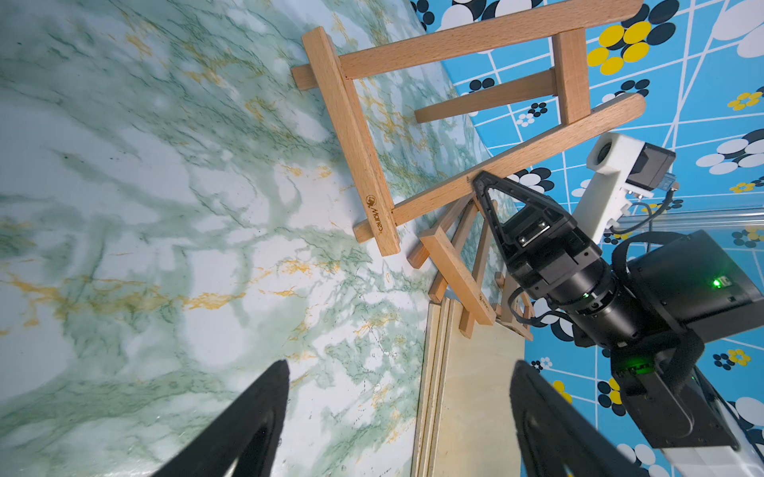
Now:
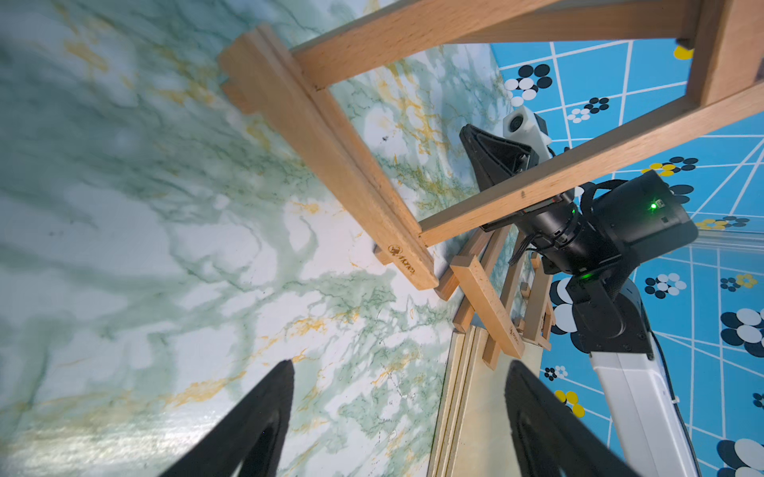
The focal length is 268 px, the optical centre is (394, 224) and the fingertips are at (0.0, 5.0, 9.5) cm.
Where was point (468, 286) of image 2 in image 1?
[441, 263]
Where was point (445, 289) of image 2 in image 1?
[416, 258]
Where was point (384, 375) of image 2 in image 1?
[366, 328]
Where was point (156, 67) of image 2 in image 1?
[182, 56]
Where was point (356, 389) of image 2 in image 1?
[340, 334]
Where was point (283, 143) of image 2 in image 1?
[272, 118]
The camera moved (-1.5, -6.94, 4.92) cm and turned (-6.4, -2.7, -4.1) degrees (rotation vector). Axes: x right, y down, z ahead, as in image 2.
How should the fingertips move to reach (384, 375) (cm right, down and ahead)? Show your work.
Same point in image 1: (366, 328)
Lens distortion: small
With the camera's turn undone = (366, 328) rotated by (6.4, 2.7, 4.1) degrees = (373, 293)
Disparity in y = 293 - 375 = -82 px
Pixels from centre = 293 - 224 = 69 px
Depth = (focal length * move down - pixels from centre * move ahead) / disparity = (268 * (-6.94) - 69 * 4.92) / (-82) = (-1859.92 - 339.48) / (-82) = -2199.4 / (-82) = 26.8 cm
Right of the camera: about -1.0 cm
Down from the camera: about 14.2 cm
From the fingertips = (right, down, depth) - fingertips = (-1.0, 14.2, 26.8) - (0.0, 5.0, 9.5) = (-1.0, 9.2, 17.3) cm
Between the fingers? no
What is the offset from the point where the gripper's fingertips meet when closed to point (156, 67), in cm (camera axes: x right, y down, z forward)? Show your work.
Same point in image 1: (182, 56)
Lens distortion: small
With the camera's turn undone = (182, 56) rotated by (6.4, 2.7, 4.1) degrees = (199, 3)
Disparity in y = 3 - 67 = -64 px
Pixels from centre = 3 - 224 = -221 px
Depth = (focal length * move down - pixels from centre * move ahead) / disparity = (268 * (-6.94) - (-221) * 4.92) / (-64) = (-1859.92 - (-1087.32)) / (-64) = -772.6 / (-64) = 12.1 cm
Right of the camera: about -10.9 cm
Down from the camera: about -6.7 cm
From the fingertips = (right, down, depth) - fingertips = (-10.9, -6.7, 12.1) - (0.0, 5.0, 9.5) = (-10.9, -11.7, 2.6) cm
Between the fingers? no
